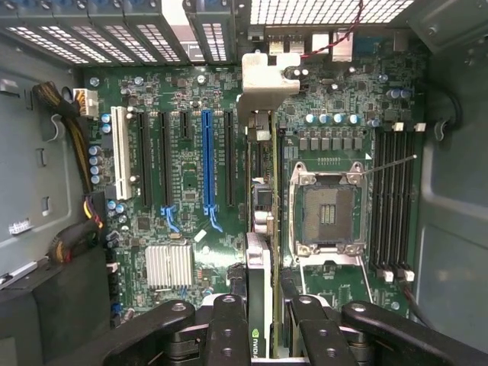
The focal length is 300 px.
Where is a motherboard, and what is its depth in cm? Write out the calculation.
Location: (180, 173)
Endpoints: (94, 174), (419, 176)
Apparent size = sqrt((419 - 94)**2 + (176 - 174)**2) = 325 px
Physical size ~ 31.7 cm
Depth = focal length * physical size / apparent size = 300 * 31.7 / 325 = 29.3 cm
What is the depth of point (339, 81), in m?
0.28
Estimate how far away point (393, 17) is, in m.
0.23
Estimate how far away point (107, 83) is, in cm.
27.9
